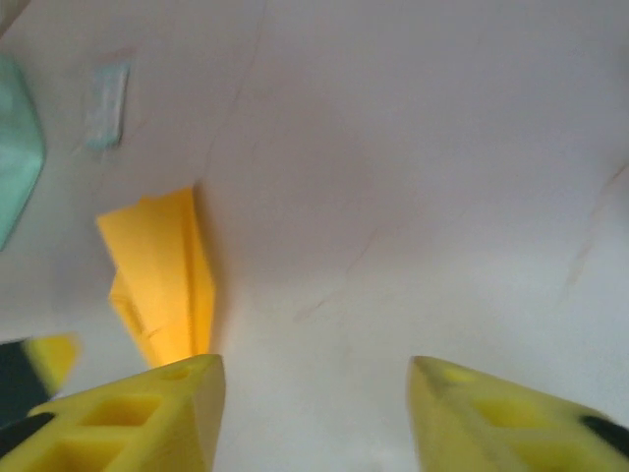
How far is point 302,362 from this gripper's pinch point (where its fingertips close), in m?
0.18

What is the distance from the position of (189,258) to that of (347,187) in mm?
138

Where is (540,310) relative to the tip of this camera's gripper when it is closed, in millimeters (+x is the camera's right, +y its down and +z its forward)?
(110, 3, 94)

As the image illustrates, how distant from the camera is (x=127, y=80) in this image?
0.40 meters

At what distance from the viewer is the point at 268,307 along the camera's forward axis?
0.28 m

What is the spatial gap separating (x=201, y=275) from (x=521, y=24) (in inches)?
10.23

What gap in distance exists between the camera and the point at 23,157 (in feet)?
1.63

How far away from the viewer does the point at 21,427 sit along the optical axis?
0.199 ft

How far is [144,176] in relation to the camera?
0.38m

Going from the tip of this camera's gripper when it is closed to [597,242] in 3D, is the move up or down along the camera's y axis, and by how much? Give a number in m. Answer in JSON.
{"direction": "up", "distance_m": 0.031}

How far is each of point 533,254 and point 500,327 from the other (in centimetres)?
4.1

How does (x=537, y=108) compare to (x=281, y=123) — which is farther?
(x=281, y=123)

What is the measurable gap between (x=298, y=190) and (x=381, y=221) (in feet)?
0.22

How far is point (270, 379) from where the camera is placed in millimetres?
278

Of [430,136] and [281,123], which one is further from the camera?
[281,123]

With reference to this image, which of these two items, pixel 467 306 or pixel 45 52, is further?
pixel 45 52

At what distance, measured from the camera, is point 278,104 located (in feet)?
0.94

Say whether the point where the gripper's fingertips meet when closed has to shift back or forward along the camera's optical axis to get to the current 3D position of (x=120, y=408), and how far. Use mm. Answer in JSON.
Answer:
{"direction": "back", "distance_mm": 22}

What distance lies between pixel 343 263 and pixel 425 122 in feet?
0.32

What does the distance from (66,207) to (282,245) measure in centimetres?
34.0

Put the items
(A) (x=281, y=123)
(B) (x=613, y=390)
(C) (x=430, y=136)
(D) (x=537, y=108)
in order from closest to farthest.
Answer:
(B) (x=613, y=390)
(D) (x=537, y=108)
(C) (x=430, y=136)
(A) (x=281, y=123)

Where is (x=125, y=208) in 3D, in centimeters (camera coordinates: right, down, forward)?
(-14.4, -2.1, 29.6)

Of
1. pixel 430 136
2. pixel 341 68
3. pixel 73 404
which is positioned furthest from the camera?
pixel 341 68

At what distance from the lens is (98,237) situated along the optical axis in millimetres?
421

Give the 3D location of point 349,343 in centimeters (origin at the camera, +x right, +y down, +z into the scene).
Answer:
(2.3, 6.8, 24.5)

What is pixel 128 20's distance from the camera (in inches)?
16.14

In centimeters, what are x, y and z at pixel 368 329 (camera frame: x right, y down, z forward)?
(3.4, 5.8, 23.8)
